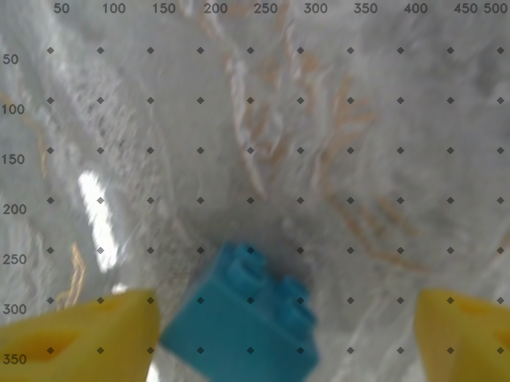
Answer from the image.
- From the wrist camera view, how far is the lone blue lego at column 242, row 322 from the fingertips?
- I estimate 0.014 meters.
